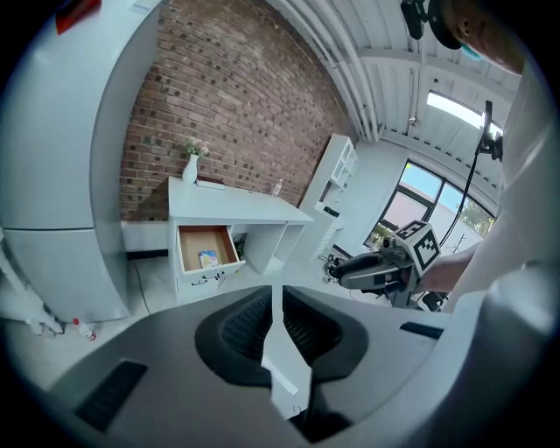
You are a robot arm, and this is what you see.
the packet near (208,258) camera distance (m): 0.69
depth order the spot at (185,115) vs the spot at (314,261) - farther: spot at (314,261)
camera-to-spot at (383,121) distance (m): 1.97
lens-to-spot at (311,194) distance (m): 2.08
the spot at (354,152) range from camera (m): 2.06
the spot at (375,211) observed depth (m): 2.52
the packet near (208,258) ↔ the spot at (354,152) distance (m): 2.67
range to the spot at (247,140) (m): 1.11
